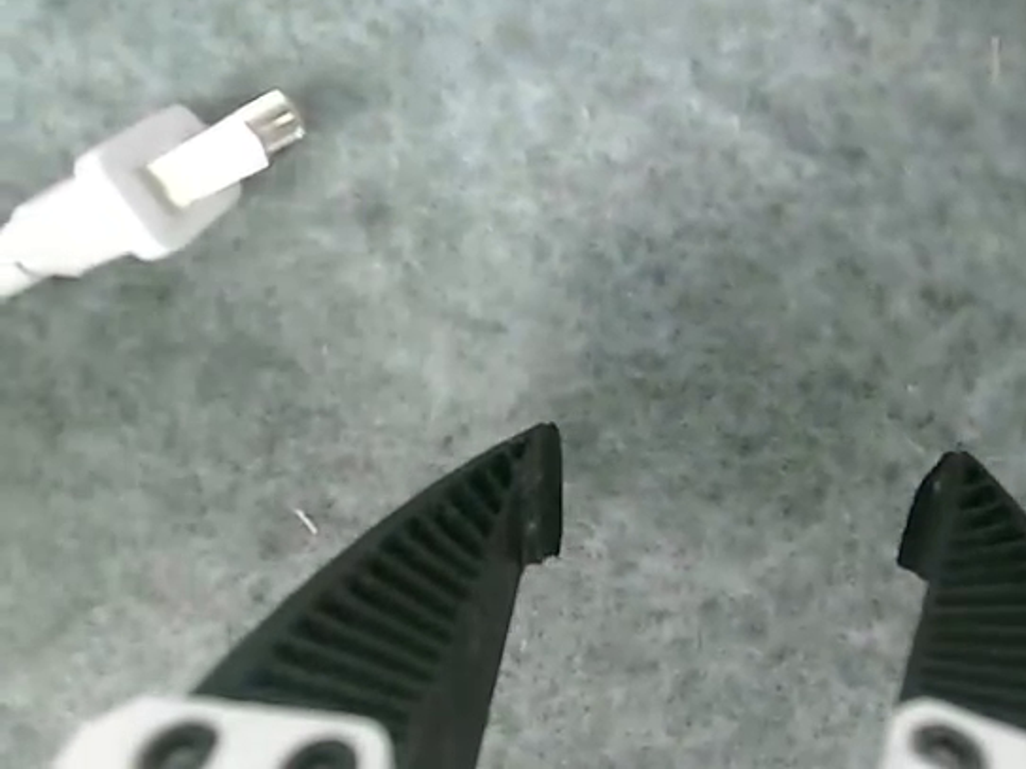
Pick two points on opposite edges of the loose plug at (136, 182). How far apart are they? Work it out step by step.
True span ≈ 1.6 cm
Opposite edges: (110, 137), (176, 252)
Span in pixels = √((176 - 110)² + (252 - 137)²) = 133 px
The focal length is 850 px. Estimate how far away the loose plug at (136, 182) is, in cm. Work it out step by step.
Distance = focal length · true span / span in pixels = 850 · 1.6 / 133 = 10.2 cm
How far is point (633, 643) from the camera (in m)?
0.139
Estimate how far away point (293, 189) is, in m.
0.122
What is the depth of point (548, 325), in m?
0.128
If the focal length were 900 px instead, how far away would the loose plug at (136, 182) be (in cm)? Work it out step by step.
Distance = focal length · true span / span in pixels = 900 · 1.6 / 133 = 10.8 cm
